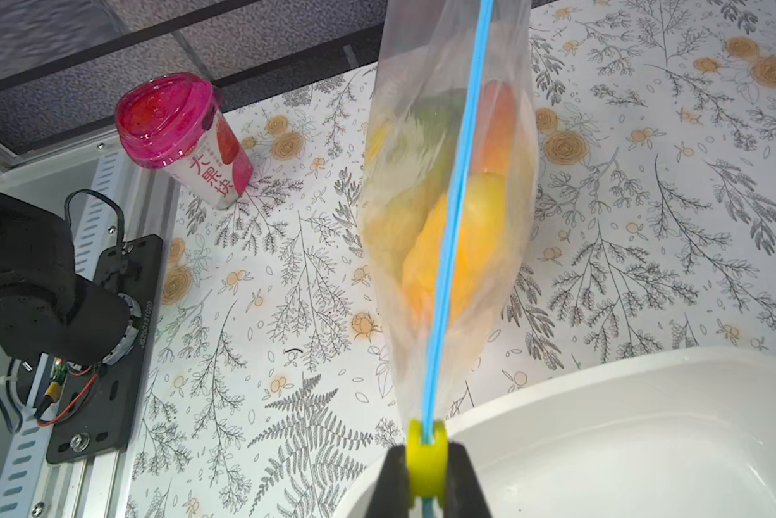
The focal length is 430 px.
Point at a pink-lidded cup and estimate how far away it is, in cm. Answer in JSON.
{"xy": [175, 133], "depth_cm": 37.4}
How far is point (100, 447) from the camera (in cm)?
34.5
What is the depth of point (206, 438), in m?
0.338
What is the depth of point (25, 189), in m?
0.558
